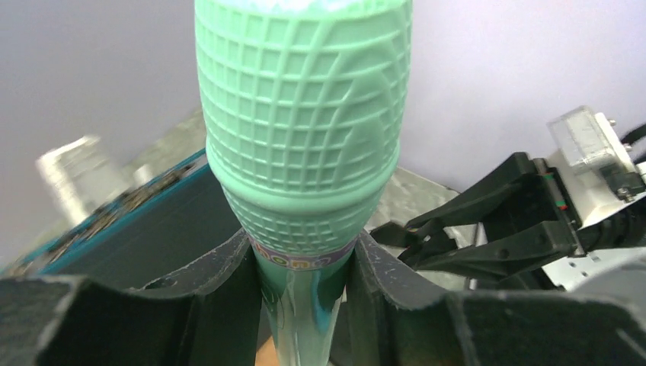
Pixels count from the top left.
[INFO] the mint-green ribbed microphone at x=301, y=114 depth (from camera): 5.6 centimetres
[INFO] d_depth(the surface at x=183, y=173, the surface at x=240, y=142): 25.8 centimetres
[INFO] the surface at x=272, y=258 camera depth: 9.2 centimetres
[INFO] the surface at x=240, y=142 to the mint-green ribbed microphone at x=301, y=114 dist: 1.4 centimetres
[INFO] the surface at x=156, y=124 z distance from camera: 70.3 centimetres
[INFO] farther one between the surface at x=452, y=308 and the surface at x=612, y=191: The surface at x=612, y=191
